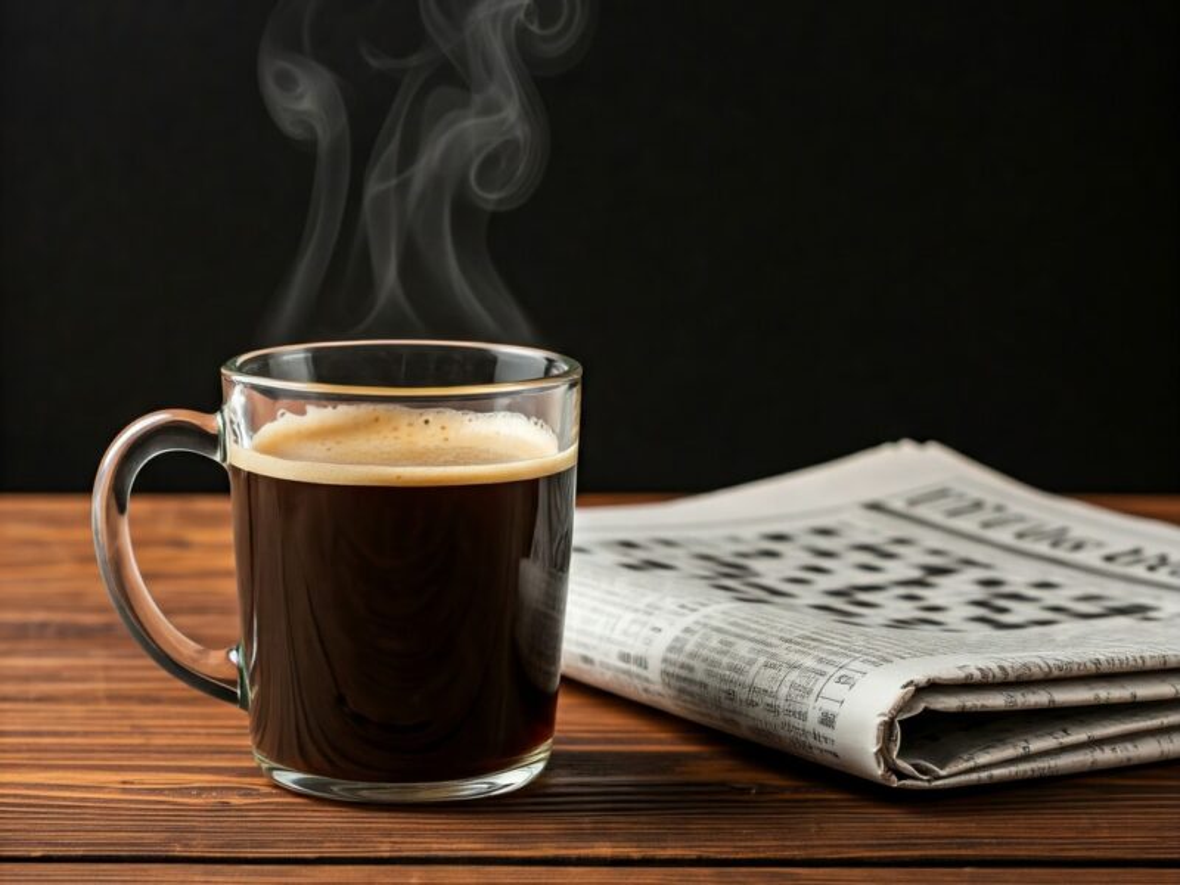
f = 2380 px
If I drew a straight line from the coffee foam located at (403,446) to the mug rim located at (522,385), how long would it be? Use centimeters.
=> 3.2 cm.
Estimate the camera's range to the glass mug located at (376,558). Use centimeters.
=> 52.5 cm.
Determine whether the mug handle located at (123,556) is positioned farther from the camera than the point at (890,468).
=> No.
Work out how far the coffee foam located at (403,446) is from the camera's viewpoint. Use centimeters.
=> 54.0 cm.
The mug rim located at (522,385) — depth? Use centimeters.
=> 53.1 cm.
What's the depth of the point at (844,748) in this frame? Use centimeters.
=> 53.0 cm.
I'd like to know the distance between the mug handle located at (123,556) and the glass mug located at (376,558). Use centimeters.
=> 7.2 cm.
